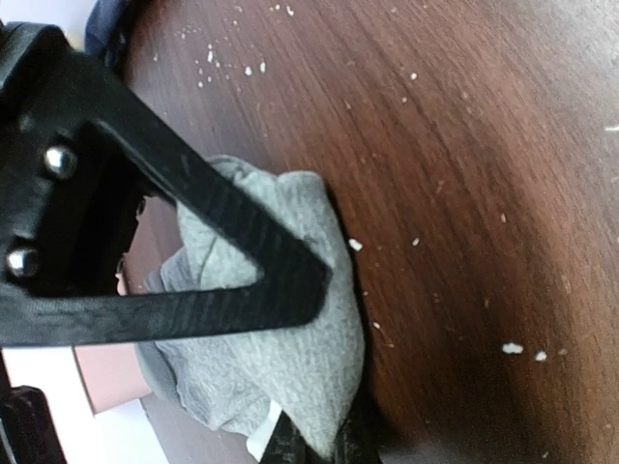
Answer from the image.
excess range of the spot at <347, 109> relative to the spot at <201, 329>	2.5 centimetres
